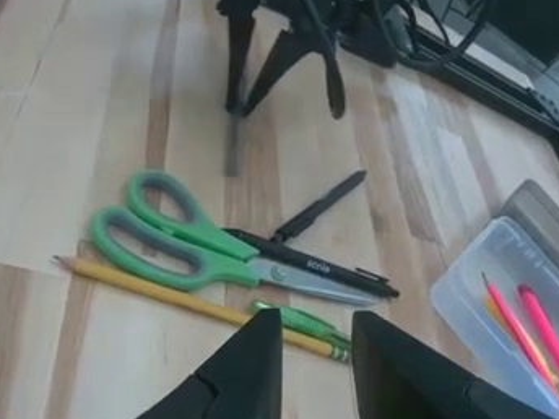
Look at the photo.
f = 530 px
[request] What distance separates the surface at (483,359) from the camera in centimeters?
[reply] 39.6 cm
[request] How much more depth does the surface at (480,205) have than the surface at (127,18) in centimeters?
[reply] 13.6 cm
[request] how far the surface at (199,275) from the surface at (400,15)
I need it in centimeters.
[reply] 49.2 cm
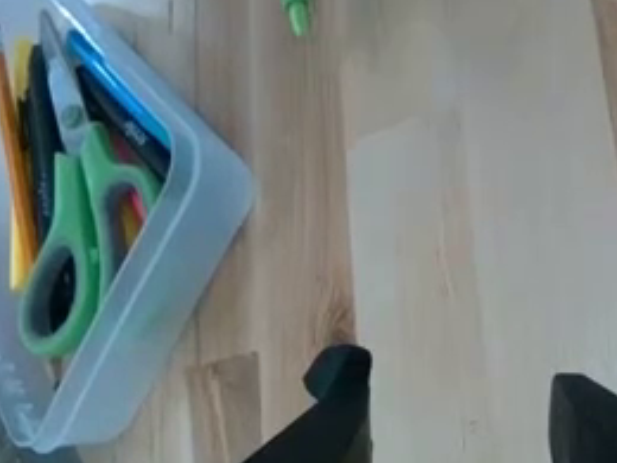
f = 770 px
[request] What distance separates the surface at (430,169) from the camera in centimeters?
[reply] 22.3 cm
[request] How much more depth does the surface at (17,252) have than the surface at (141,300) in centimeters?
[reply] 8.1 cm
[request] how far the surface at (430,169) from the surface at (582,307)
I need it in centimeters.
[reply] 6.4 cm
